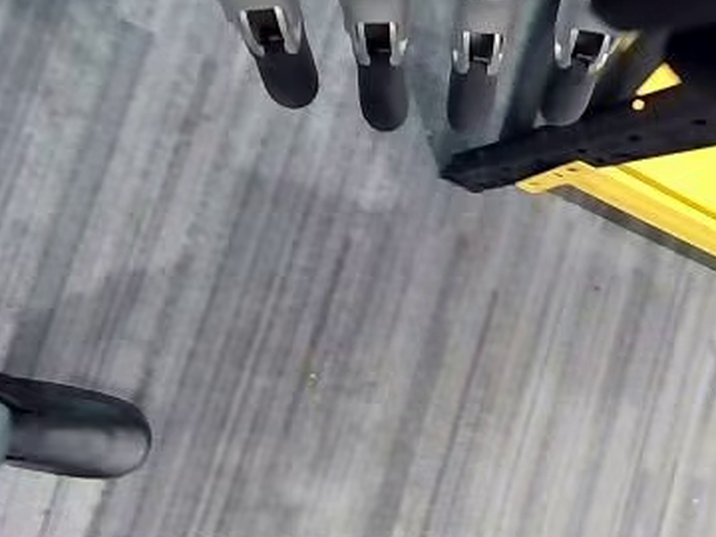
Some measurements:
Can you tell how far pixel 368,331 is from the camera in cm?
64.1 cm

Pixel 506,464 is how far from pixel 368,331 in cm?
23.5 cm

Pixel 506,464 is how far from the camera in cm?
69.8 cm

